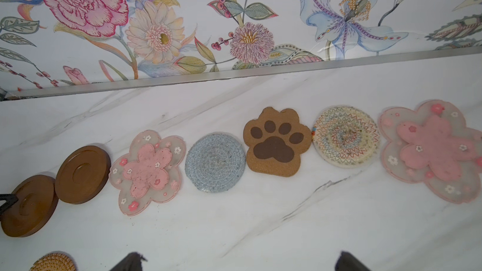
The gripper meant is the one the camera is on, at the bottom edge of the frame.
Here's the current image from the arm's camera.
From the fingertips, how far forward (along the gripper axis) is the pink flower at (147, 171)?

10.0 in more.

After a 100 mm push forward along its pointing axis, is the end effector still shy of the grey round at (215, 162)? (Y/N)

Y

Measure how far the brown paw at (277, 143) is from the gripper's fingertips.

I'd put it at 10.5 in.

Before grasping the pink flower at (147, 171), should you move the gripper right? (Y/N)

N

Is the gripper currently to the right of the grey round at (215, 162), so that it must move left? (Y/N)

Y

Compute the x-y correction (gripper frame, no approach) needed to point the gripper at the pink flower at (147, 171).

Move the gripper 6.4 in to the left and 4.4 in down.

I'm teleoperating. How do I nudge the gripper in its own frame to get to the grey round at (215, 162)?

Using the gripper's own axes, the move from the fingertips to the grey round at (215, 162) is 1.3 in to the left, 3.4 in down and 9.5 in forward.

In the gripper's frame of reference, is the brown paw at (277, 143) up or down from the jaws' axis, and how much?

The TCP, moving up or down in the gripper frame to center on the brown paw at (277, 143), needs to go 2.2 in down.

